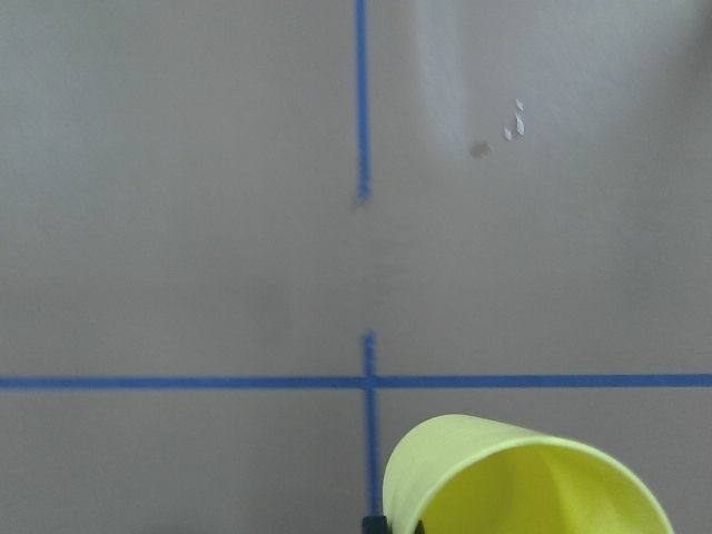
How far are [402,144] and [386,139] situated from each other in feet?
0.049

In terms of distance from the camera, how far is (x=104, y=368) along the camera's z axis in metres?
0.431

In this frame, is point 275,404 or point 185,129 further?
point 185,129

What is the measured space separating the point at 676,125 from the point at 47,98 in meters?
0.587

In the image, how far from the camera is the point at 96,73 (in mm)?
500

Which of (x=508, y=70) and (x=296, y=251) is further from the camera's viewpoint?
(x=508, y=70)

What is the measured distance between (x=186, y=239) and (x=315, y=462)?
0.716 ft

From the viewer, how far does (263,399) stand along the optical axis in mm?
420

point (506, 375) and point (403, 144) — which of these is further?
point (403, 144)

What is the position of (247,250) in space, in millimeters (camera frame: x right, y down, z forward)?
(-95, -17, 450)

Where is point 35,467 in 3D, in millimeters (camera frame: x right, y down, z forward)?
(-258, 159, 414)

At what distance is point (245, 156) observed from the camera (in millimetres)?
472

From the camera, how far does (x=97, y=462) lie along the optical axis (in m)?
0.413

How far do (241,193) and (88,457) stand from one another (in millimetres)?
252

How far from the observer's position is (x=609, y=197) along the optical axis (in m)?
0.448

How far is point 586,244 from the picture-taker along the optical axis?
0.439 m

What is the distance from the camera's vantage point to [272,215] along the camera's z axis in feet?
1.499

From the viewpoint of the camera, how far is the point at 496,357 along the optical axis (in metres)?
0.421

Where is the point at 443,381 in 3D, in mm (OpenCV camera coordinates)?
(70, 90, 419)

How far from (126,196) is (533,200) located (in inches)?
14.26

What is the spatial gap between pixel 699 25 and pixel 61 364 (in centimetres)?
65.4
